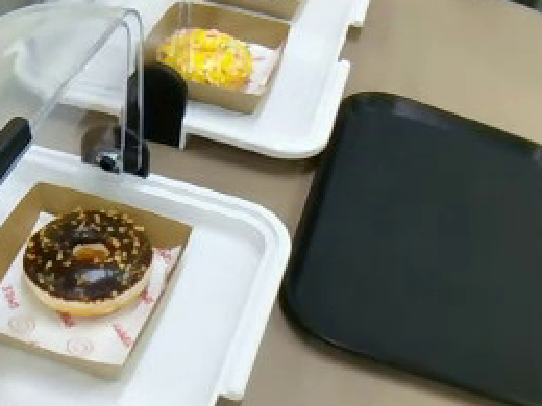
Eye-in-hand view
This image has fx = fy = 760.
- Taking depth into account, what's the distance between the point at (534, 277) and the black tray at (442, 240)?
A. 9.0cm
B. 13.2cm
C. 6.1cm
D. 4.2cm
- A. 9.0cm
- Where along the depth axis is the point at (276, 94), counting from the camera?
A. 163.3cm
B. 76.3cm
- B. 76.3cm
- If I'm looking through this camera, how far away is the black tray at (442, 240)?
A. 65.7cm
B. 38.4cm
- A. 65.7cm
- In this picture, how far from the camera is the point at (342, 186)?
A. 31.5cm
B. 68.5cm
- B. 68.5cm
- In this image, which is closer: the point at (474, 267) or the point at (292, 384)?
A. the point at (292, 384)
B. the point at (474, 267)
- A. the point at (292, 384)
